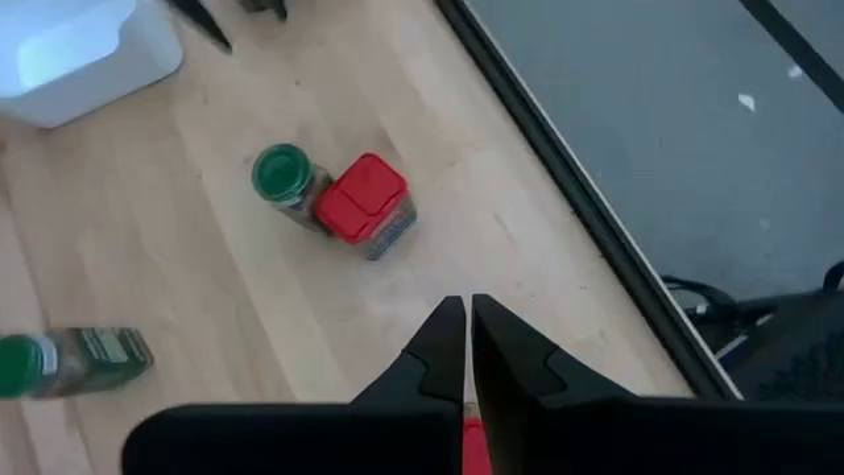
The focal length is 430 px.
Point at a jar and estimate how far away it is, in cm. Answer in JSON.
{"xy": [66, 362], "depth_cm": 30.8}
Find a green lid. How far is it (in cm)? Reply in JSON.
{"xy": [282, 165], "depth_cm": 30.5}
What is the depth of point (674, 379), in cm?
34.7
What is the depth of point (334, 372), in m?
0.375
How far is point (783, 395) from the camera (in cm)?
57.0
